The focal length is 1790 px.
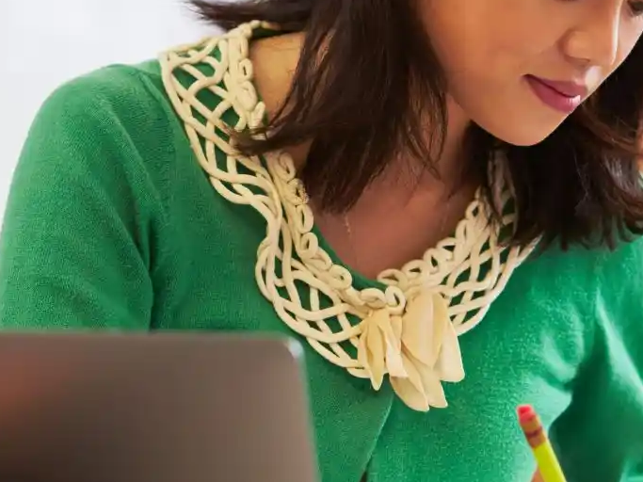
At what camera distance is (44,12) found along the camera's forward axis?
101 inches

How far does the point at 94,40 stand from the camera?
2620mm

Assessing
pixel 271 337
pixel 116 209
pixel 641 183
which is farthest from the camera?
pixel 641 183

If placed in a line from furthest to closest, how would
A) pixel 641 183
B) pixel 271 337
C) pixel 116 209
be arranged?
pixel 641 183 → pixel 116 209 → pixel 271 337

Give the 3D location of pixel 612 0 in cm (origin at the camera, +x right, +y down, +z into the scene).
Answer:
(20, -17, 121)

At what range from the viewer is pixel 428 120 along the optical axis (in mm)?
1375

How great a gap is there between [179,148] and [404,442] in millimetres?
270

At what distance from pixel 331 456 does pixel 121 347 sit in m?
0.61

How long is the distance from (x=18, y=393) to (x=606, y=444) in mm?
837

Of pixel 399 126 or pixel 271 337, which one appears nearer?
pixel 271 337

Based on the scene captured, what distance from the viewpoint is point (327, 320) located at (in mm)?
1299

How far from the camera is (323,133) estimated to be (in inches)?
51.7

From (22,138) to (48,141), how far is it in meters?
1.34

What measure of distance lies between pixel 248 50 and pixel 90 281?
11.3 inches

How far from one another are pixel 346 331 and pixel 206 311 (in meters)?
0.10

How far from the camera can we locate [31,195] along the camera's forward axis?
124 cm

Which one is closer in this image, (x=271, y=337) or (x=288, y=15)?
(x=271, y=337)

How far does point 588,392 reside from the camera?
1488mm

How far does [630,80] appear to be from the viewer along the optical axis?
148 cm

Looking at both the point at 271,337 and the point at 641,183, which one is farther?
the point at 641,183

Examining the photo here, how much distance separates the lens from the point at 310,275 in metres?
1.30

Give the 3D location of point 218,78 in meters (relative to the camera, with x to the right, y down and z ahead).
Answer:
(-0.08, -0.12, 1.37)

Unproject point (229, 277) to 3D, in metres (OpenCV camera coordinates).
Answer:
(-0.07, 0.03, 1.30)
